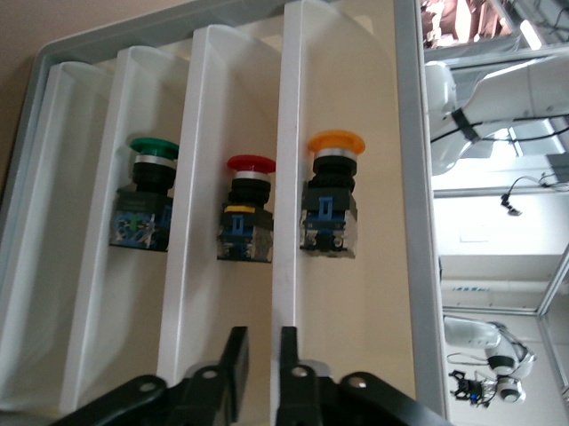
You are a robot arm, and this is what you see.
(1) If the wrist camera rolled 180 degrees about its lens axis, on which side of the red-capped button located at column 246, row 209 would the green-capped button located at column 147, row 200 appear, left or right?
Solution: right
(2) Does the green-capped button located at column 147, row 200 come before or after the image centre in a left-to-right scan?
Solution: before
